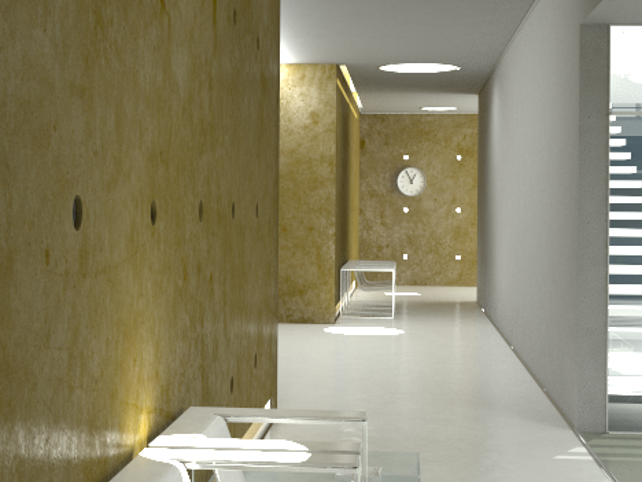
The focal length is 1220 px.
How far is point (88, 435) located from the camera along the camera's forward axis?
3.42m

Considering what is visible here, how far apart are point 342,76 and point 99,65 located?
13.4m

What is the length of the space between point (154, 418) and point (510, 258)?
368 inches

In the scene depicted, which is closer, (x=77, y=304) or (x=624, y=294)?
(x=77, y=304)

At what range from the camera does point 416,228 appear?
23.3 metres

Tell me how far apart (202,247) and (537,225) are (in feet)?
19.3

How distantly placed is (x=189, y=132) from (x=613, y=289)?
13.4 feet

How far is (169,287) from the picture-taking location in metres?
4.58

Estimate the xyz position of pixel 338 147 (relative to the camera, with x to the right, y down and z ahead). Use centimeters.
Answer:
(22, -123, 1594)

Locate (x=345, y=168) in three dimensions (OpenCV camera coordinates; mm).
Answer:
(347, -1066, 17793)

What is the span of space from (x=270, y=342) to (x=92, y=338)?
4.69 metres

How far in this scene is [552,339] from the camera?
9.56 meters

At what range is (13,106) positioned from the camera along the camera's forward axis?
2714mm

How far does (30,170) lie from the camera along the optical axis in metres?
2.85

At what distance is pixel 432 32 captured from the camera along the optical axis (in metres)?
12.6

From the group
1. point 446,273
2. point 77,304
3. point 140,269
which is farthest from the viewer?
point 446,273

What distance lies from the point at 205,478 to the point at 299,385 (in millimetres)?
4670

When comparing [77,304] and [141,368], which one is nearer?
[77,304]

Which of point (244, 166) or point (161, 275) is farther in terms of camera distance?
point (244, 166)

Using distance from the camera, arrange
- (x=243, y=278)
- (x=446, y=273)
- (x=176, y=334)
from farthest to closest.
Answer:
(x=446, y=273), (x=243, y=278), (x=176, y=334)

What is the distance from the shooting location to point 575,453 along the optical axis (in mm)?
7444

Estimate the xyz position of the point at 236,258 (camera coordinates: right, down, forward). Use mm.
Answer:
(-446, 93, 6410)

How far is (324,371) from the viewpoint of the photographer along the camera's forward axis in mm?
10993
